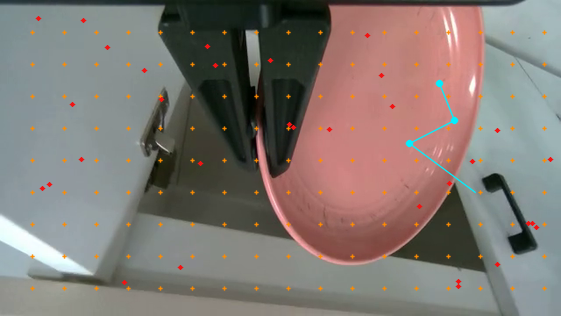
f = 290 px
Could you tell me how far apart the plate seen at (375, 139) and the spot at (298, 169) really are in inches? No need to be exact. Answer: 2 inches
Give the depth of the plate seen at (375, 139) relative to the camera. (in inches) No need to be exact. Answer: 7 inches
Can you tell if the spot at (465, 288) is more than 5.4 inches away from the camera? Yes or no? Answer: Yes
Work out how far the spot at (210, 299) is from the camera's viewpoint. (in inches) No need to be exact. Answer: 6 inches
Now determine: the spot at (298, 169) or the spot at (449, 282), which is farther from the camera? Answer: The spot at (449, 282)
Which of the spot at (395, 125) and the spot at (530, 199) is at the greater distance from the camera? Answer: The spot at (530, 199)
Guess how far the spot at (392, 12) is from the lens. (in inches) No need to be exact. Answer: 6 inches
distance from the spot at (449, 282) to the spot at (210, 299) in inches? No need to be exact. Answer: 9 inches
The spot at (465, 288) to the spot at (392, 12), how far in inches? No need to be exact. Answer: 10 inches
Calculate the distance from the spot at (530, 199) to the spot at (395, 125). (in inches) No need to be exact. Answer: 15 inches
